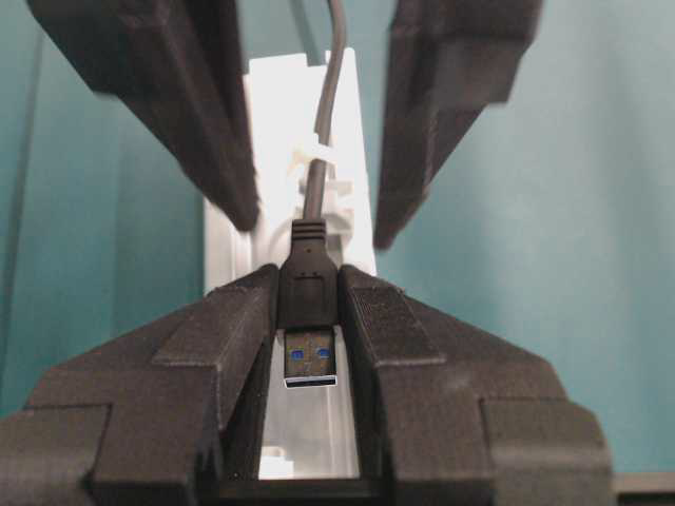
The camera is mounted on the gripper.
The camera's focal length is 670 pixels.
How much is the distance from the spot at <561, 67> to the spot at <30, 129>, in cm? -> 22.8
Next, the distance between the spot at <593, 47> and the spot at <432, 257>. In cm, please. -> 11.6
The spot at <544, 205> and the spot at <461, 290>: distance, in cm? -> 4.8
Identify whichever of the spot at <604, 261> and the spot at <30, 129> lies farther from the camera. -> spot at <30, 129>
